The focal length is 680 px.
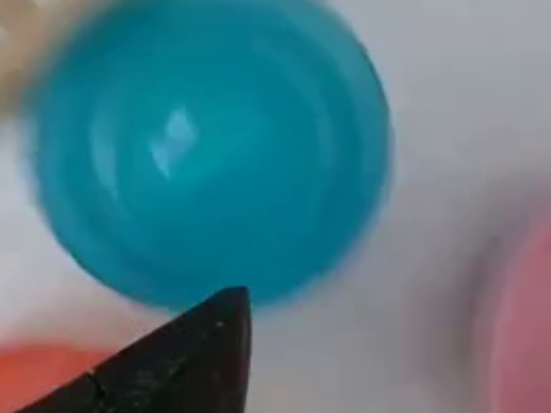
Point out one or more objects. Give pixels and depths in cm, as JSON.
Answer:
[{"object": "round teal plastic bowl", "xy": [207, 132], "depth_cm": 27.1}]

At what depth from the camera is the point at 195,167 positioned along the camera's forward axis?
0.271 metres

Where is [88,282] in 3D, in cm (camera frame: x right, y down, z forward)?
(-7.1, 2.9, 27.2)

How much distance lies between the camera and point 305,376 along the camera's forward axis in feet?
0.928

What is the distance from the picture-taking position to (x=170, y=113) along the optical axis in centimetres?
26.7

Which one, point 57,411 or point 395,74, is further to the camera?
point 395,74

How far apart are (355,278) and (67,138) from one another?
126 mm

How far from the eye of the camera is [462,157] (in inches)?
11.51

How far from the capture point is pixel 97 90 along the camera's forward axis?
0.249 m

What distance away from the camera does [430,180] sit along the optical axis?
290mm

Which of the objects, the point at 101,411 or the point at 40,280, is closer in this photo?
the point at 101,411

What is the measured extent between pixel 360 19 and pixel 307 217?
0.090 metres

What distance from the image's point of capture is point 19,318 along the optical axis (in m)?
0.269

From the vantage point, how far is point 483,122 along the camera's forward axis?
29.4 centimetres

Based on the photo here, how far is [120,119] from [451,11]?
5.89 inches

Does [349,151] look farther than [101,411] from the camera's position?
Yes

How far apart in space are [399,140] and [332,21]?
0.065 metres

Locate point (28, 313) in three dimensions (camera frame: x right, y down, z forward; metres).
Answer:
(-0.093, 0.041, 0.269)
